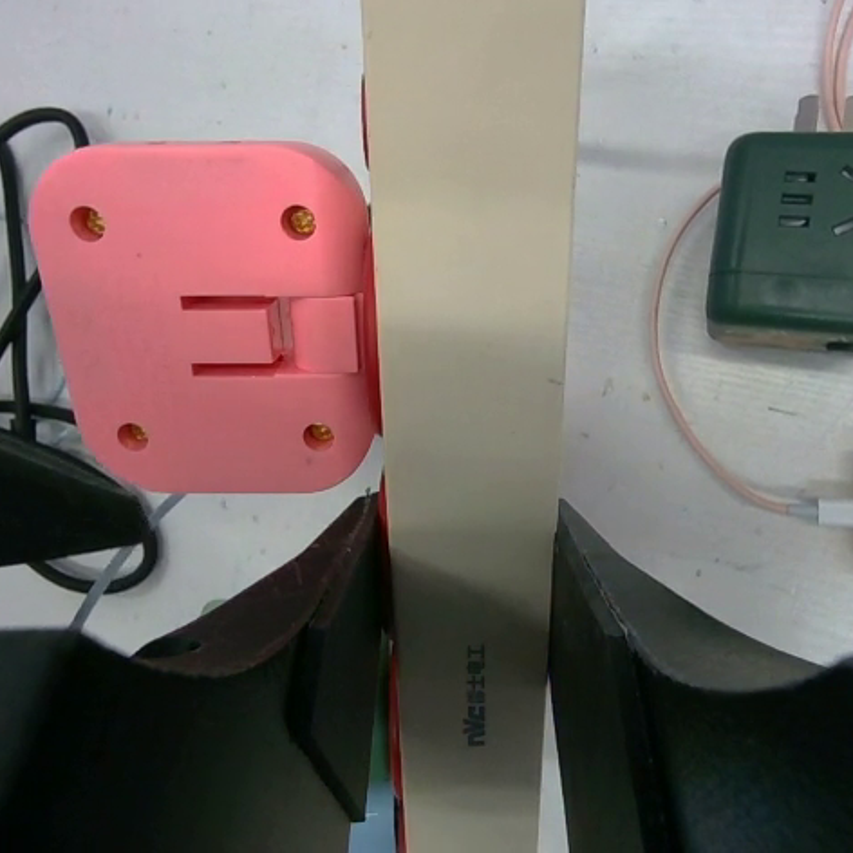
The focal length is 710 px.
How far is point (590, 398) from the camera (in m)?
0.275
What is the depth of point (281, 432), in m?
0.132
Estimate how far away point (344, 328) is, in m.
0.124
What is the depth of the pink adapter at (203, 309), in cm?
12.9
